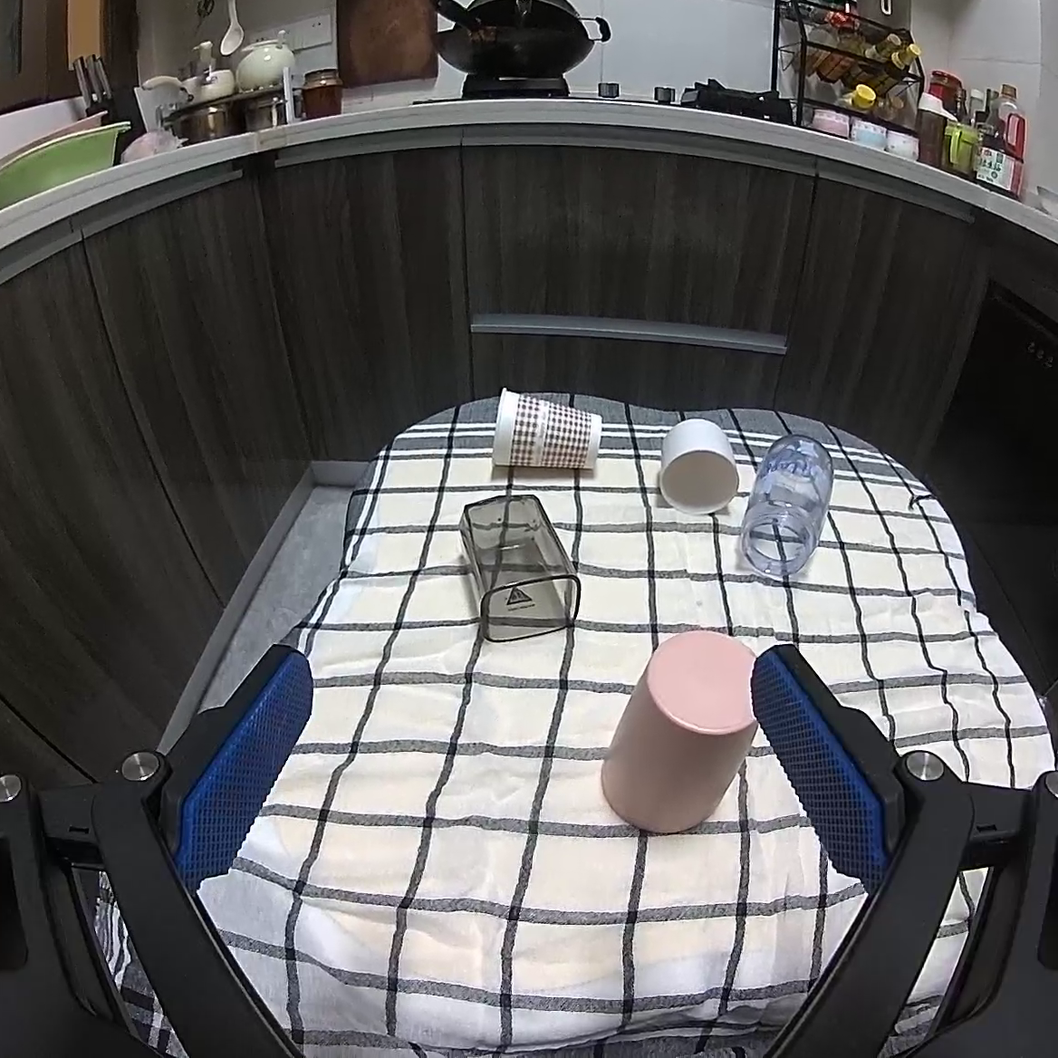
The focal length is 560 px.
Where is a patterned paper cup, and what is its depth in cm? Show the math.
Position in the image: (545, 434)
Opposite edges: (496, 426), (599, 442)
Size in the image = sqrt((599 - 496)^2 + (442 - 426)^2) = 104 px
True size ≈ 9.2 cm
Depth = focal length * true size / size in the image = 560 * 9.2 / 104 = 49.5 cm
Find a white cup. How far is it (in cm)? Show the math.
Position in the image: (697, 463)
Opposite edges: (698, 418), (698, 514)
Size in the image = 514 - 418 = 96 px
True size ≈ 8.4 cm
Depth = focal length * true size / size in the image = 560 * 8.4 / 96 = 49.0 cm
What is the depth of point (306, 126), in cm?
72.9
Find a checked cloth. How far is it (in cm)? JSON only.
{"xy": [435, 884], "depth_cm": 23.9}
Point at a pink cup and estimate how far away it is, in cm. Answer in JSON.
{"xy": [686, 728], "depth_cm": 21.0}
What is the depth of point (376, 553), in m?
0.437
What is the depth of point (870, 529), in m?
0.459
